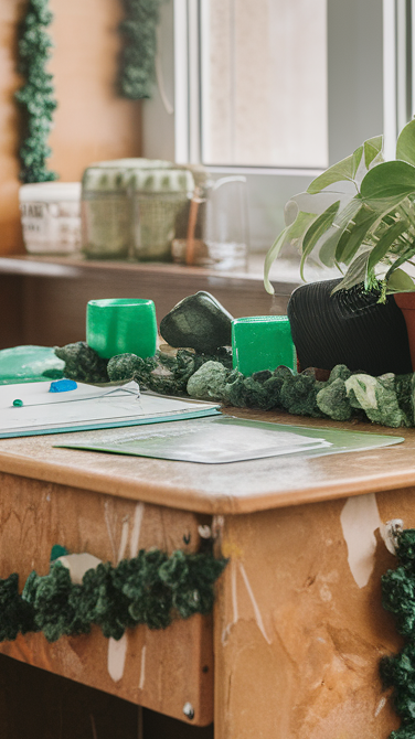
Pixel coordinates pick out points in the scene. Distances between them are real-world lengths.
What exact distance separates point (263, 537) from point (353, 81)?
895mm

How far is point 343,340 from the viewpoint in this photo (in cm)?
110

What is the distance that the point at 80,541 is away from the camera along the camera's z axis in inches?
35.1

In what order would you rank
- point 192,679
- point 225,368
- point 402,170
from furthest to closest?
1. point 225,368
2. point 402,170
3. point 192,679

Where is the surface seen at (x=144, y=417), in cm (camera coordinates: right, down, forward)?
(-5, 4, 105)

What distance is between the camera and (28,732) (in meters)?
1.62

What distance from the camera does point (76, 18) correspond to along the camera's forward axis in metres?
1.81

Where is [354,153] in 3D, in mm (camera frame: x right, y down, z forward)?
(128, -187, 1097)

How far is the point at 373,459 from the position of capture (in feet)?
2.93

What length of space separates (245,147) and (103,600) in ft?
3.49

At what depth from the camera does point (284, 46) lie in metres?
1.70

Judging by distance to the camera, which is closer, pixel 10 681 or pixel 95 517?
pixel 95 517

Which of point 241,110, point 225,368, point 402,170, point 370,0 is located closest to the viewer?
point 402,170

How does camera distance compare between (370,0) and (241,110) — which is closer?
(370,0)

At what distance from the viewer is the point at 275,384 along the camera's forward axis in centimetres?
112

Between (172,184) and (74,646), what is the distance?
87 cm

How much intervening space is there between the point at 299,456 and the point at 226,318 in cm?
40

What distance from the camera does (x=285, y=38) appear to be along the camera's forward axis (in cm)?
169

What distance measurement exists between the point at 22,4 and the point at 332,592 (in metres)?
1.16

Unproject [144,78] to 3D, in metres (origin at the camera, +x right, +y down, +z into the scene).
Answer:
(-0.09, -0.43, 1.87)

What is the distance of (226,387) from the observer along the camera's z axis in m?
1.14

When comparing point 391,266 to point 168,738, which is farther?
point 168,738

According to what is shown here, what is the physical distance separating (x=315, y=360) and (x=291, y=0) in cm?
72
